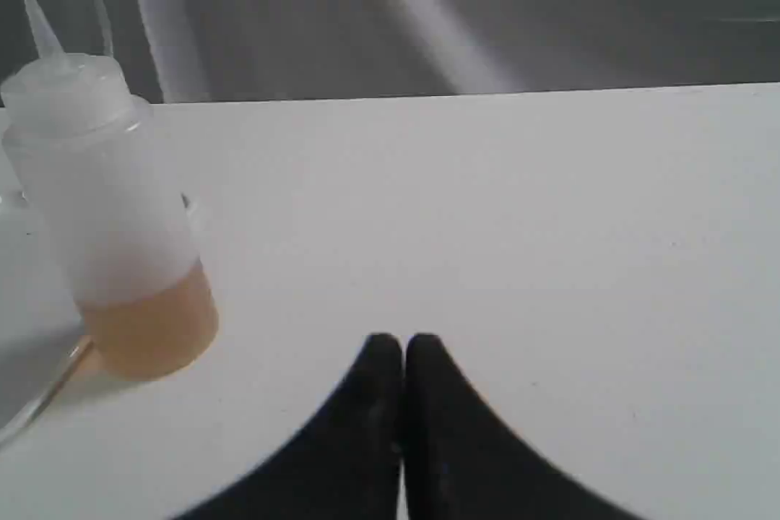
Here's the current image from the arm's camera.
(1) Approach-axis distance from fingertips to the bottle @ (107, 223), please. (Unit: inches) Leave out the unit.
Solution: 8.0
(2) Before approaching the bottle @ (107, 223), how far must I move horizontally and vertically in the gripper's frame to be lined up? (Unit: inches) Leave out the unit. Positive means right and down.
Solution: -5.9, 1.6
